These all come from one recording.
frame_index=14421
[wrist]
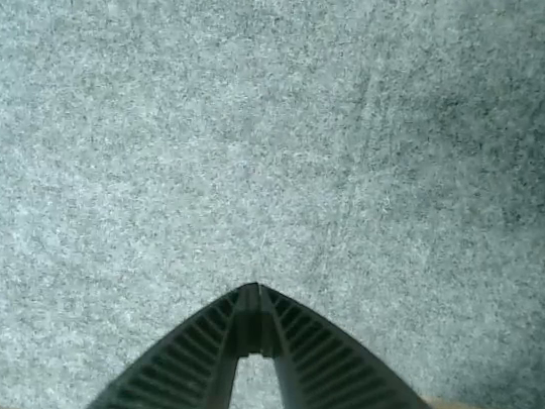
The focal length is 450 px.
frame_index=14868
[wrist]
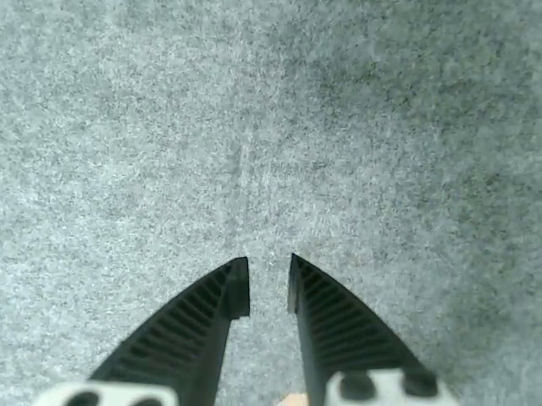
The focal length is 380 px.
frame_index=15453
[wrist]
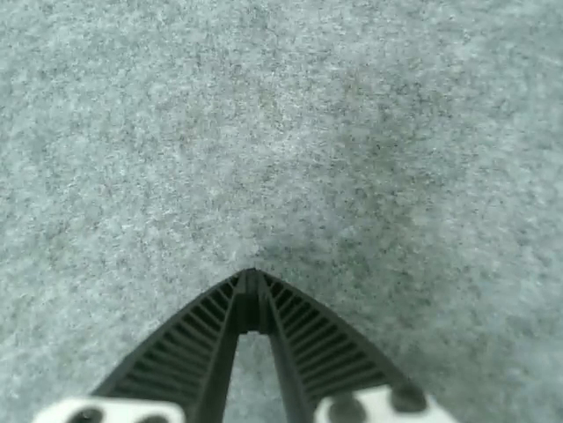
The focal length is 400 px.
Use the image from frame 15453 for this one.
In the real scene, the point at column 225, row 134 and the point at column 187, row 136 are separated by 17 mm, point to point.
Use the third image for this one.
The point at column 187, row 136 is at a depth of 172 mm.
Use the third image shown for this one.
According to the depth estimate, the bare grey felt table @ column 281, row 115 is 171 mm from the camera.
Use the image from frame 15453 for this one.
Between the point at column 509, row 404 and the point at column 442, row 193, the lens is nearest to the point at column 509, row 404.
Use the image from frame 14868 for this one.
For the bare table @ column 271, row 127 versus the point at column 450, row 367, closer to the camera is the bare table @ column 271, row 127.
